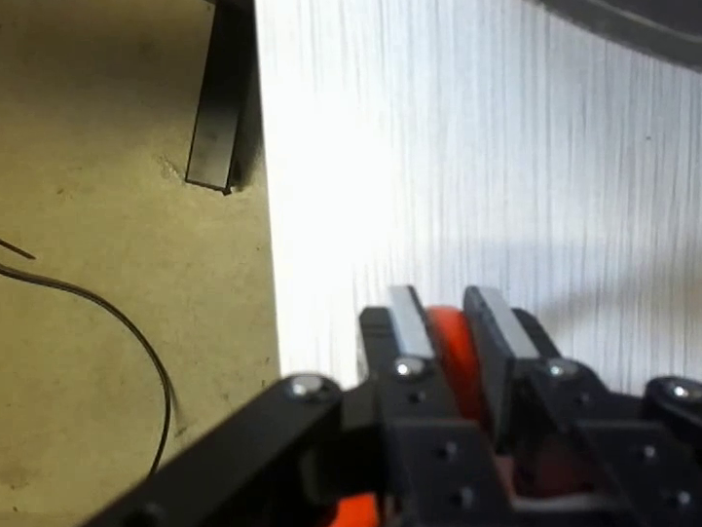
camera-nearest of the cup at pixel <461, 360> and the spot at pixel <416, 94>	The cup at pixel <461, 360>.
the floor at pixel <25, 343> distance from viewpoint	135.8 centimetres.
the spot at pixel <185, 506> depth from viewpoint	9.1 centimetres.
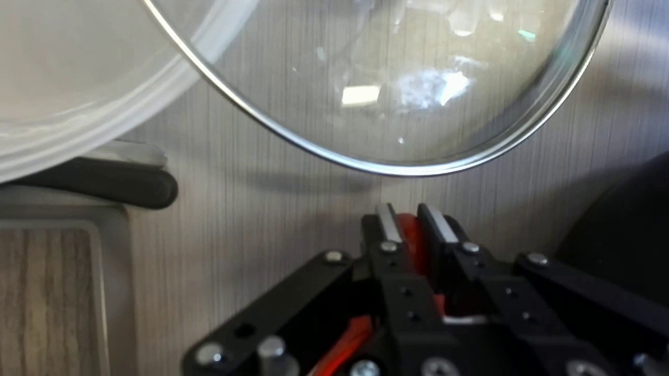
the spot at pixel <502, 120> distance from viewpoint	21.0 centimetres.
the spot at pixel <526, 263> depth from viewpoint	12.0 centimetres.
